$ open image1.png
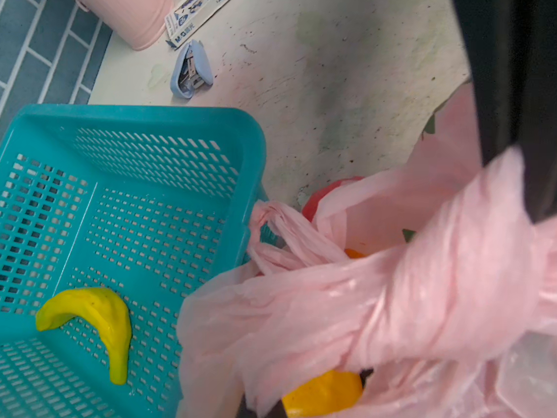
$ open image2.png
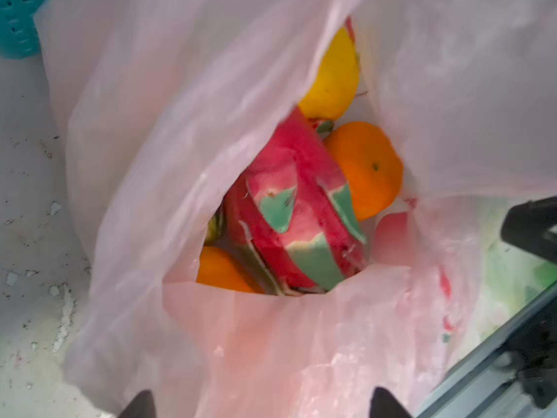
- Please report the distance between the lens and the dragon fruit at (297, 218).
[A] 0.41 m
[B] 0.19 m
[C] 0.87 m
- B
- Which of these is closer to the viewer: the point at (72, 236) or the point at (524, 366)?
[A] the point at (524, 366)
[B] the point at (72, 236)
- B
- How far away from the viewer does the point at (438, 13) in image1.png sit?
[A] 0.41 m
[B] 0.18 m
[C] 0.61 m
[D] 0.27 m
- D
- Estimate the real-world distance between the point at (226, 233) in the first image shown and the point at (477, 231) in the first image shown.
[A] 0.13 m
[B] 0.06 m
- A
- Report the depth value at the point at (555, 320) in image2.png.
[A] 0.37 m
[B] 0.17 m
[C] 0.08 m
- A
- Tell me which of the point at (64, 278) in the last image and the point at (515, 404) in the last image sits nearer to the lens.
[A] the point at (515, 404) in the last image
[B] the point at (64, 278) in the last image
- B
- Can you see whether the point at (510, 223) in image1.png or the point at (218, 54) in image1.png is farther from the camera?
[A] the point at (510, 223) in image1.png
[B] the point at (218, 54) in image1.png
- B
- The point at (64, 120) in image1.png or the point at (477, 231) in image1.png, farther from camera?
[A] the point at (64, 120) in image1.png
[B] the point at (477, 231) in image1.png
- A
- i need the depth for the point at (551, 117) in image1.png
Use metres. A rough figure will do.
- 0.06 m
